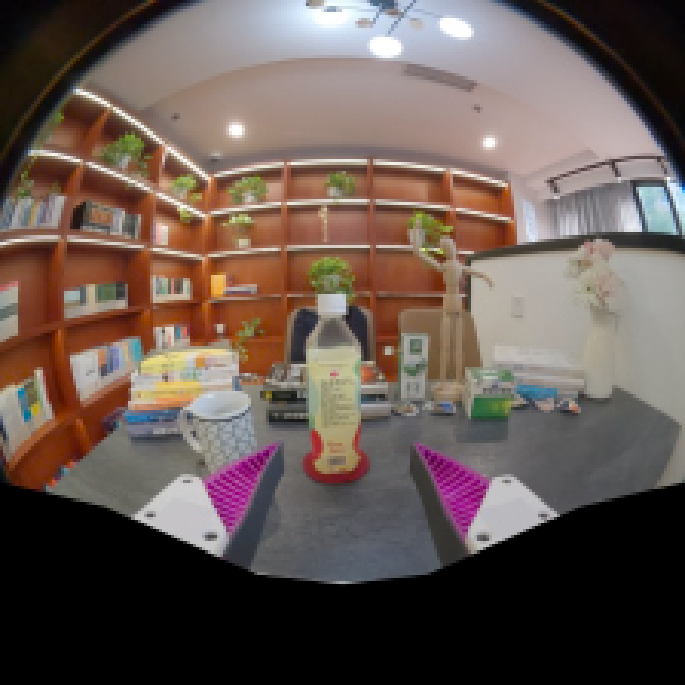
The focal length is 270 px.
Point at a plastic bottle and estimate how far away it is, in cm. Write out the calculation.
Position in the image: (331, 350)
Edge pixels: (307, 388), (359, 388)
Span in pixels = 359 - 307 = 52 px
True span ≈ 5.3 cm
Distance = focal length * true span / span in pixels = 270 * 5.3 / 52 = 27.5 cm
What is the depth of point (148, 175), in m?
1.234
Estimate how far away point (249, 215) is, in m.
2.319
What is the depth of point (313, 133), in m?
1.838
